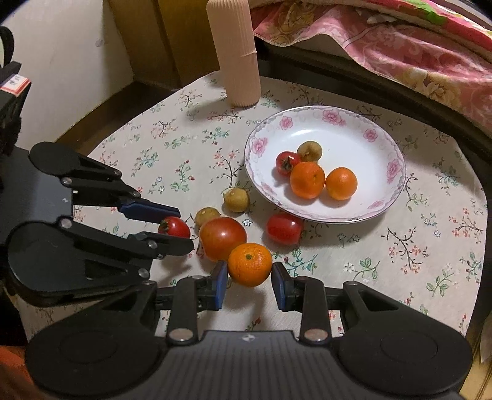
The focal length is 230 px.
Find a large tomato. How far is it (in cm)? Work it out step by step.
Pixel: (223, 234)
Opposite edges: (204, 252), (237, 221)
Span in the image = sqrt((237 - 204)^2 + (252 - 221)^2) = 45 px
True span ≈ 3.9 cm
Distance from the camera = focal length * true span / span in the image = 230 * 3.9 / 45 = 19.9 cm
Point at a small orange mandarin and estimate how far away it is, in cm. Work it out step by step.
Pixel: (250, 261)
Opposite edges: (242, 285), (256, 243)
Span in the image = sqrt((256 - 242)^2 + (285 - 243)^2) = 44 px
True span ≈ 2.8 cm
Distance from the camera = focal length * true span / span in the image = 230 * 2.8 / 44 = 14.6 cm
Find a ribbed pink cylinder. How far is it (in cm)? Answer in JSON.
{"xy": [229, 17], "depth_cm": 21.4}
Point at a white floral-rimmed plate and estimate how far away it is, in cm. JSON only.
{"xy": [352, 142], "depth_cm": 26.2}
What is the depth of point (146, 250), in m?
0.13
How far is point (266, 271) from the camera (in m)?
0.14
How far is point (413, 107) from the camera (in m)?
0.22
